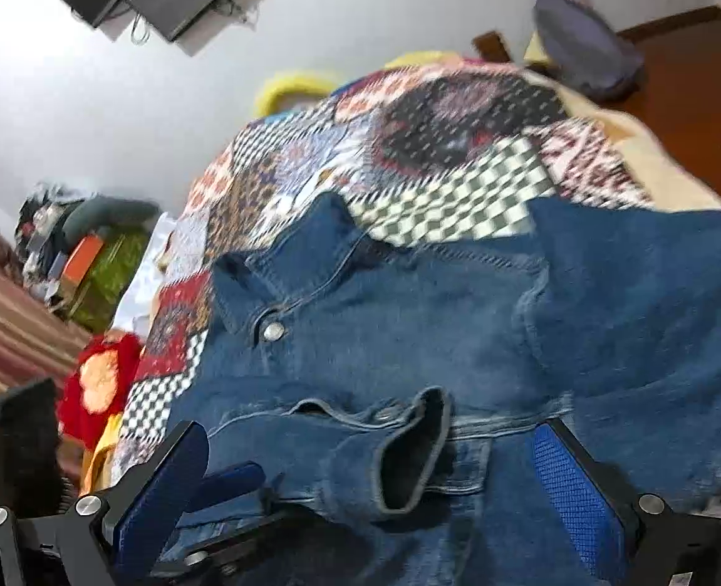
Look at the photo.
* **jacket position in the image:** (616, 294)
* **bedspread position in the image:** (428, 162)
* **true distance the surface at (376, 538) to the surface at (139, 104):** 1.770 m
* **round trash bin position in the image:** Round trash bin not visible
